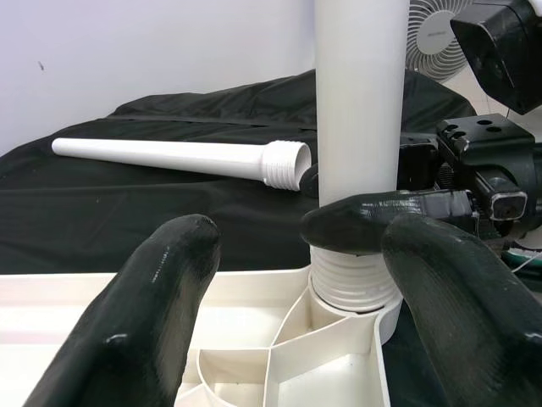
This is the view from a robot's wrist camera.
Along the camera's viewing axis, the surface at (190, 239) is 3.2 inches out.
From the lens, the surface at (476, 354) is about 2.4 inches away.
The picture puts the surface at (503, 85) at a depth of 5.5 inches.
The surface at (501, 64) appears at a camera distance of 5.2 inches.
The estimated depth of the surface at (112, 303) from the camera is 2.3 inches.
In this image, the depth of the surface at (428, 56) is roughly 23.1 inches.
